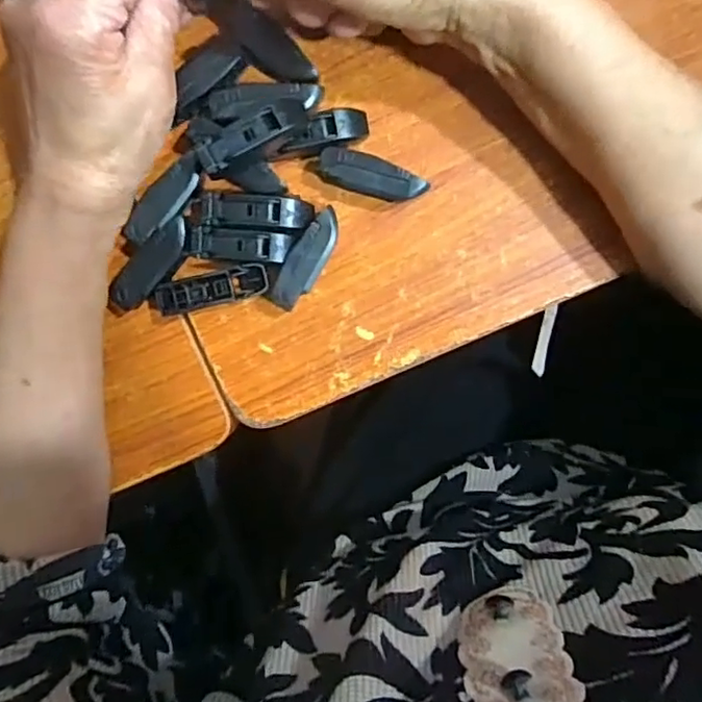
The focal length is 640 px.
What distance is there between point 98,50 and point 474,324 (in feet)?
0.695

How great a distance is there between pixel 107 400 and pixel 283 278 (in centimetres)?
11.8

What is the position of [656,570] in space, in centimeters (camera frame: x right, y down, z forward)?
(11.9, 8.6, 25.1)

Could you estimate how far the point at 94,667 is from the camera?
0.945 ft

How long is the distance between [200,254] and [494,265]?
0.490ft

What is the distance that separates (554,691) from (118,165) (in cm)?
27.2

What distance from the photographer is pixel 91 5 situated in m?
0.251

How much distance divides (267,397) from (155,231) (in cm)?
10.1

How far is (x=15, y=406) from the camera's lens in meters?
0.296

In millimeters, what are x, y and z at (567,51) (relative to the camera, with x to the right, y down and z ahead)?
(86, -120, 258)

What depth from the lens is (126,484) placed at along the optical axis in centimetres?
34.8

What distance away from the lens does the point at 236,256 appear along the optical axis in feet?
1.055

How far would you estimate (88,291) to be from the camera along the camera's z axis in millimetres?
301

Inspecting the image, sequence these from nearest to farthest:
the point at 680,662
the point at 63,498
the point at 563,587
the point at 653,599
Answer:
1. the point at 680,662
2. the point at 653,599
3. the point at 563,587
4. the point at 63,498

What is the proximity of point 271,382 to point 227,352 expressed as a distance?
28mm

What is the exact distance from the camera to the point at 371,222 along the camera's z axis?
33.3 cm

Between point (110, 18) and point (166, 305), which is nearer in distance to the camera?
point (110, 18)

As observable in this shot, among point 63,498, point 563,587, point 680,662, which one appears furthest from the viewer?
point 63,498

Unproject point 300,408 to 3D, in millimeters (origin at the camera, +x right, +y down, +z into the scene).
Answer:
(-27, 31, 342)

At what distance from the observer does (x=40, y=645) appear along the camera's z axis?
27.9cm

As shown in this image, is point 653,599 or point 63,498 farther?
point 63,498

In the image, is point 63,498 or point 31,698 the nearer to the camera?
point 31,698

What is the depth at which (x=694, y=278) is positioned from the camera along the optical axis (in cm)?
29.4
